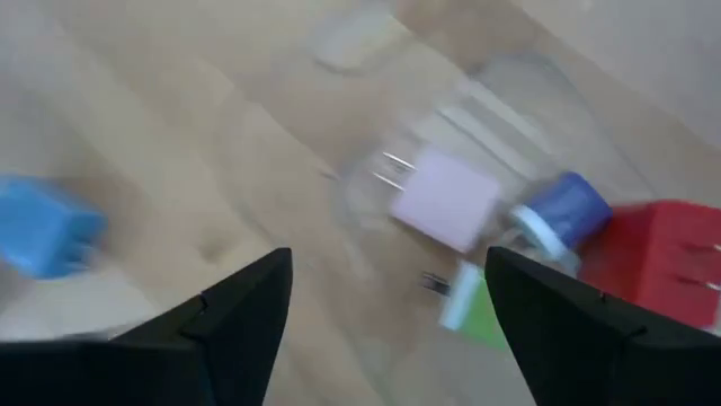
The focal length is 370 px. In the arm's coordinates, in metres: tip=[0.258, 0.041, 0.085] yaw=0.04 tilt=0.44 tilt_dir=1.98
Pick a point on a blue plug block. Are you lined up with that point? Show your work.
Blue plug block: pixel (53, 226)
Going straight down, the gripper lands at: (407, 242)
Gap right in the picture ~ -0.204 m
Gap up in the picture ~ 0.008 m
Picture right, in the arm's axes = (cos(yaw), sin(yaw)) = (cos(0.04), sin(0.04)) = (0.999, 0.040)
Picture up, in the arm's axes = (-sin(yaw), cos(yaw)) = (-0.040, 0.999)
Move = gap right * picture right + gap up * picture up = -0.204 * (0.999, 0.040) + 0.008 * (-0.040, 0.999) = (-0.204, 0.000) m
Goal = tip + move = (0.258, 0.041) + (-0.204, 0.000) = (0.054, 0.041) m
Distance to move = sqrt((-0.204)**2 + 0.000**2) = 0.204 m
Lined up (within 0.02 m)? 0.204 >= 0.02, so no
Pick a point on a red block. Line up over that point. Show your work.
Red block: pixel (651, 257)
Going straight down, the gripper lands at: (407, 242)
Gap right in the picture ~ 0.094 m
Gap up in the picture ~ -0.001 m
Picture right, in the arm's axes = (cos(yaw), sin(yaw)) = (cos(0.04), sin(0.04)) = (0.999, 0.040)
Picture up, in the arm's axes = (-sin(yaw), cos(yaw)) = (-0.040, 0.999)
Move = gap right * picture right + gap up * picture up = 0.094 * (0.999, 0.040) + (-0.001) * (-0.040, 0.999) = (0.094, 0.003) m
Goal = tip + move = (0.258, 0.041) + (0.094, 0.003) = (0.352, 0.044) m
Distance to move = sqrt(0.094**2 + 0.003**2) = 0.094 m
Lined up already (within 0.02 m)? 0.094 >= 0.02, so no
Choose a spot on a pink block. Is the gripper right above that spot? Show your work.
Pink block: pixel (444, 203)
Going straight down, the gripper lands at: (407, 242)
Gap right in the picture ~ 0.020 m
Gap up in the picture ~ 0.020 m
Picture right, in the arm's axes = (cos(yaw), sin(yaw)) = (cos(0.04), sin(0.04)) = (0.999, 0.040)
Picture up, in the arm's axes = (-sin(yaw), cos(yaw)) = (-0.040, 0.999)
Move = gap right * picture right + gap up * picture up = 0.020 * (0.999, 0.040) + 0.020 * (-0.040, 0.999) = (0.019, 0.021) m
Goal = tip + move = (0.258, 0.041) + (0.019, 0.021) = (0.277, 0.062) m
Distance to move = sqrt(0.019**2 + 0.021**2) = 0.028 m
Lined up (within 0.02 m)? 0.028 >= 0.02, so no
